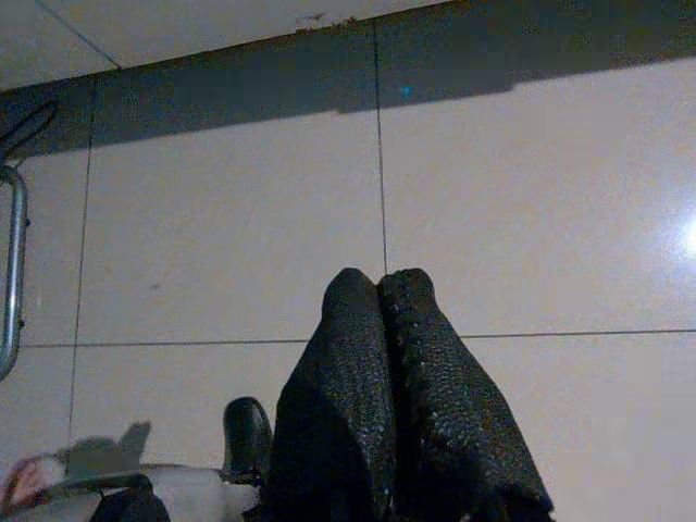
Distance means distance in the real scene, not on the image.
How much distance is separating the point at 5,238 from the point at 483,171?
87.9 cm

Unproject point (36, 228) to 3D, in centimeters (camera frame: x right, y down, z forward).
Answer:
(-59.3, -5.0, 82.6)

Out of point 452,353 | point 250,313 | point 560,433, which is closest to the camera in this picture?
point 452,353

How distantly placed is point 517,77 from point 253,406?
2.064 feet

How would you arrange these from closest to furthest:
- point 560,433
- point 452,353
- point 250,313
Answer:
point 452,353
point 560,433
point 250,313

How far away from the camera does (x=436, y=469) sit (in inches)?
2.21

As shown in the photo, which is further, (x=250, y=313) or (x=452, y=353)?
(x=250, y=313)

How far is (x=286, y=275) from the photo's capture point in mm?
685

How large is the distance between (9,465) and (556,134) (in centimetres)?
102.6

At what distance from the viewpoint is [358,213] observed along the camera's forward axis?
2.214 feet

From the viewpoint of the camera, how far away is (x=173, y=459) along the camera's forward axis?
2.216 feet

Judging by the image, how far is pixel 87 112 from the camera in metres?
0.848

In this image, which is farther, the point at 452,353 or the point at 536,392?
the point at 536,392

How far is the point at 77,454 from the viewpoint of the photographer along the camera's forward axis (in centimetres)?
71.7

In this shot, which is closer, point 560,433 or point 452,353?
point 452,353

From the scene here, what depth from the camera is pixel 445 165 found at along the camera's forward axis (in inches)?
25.82

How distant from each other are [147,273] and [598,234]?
0.702 meters

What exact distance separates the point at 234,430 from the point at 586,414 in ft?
1.593

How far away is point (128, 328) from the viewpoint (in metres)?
0.737

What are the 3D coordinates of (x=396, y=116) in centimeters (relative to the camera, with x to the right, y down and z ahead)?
(7.3, -21.6, 68.7)

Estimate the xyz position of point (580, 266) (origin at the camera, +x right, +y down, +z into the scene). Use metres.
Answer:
(0.310, 0.016, 0.591)

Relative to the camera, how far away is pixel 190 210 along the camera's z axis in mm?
750

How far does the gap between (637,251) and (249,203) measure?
570mm
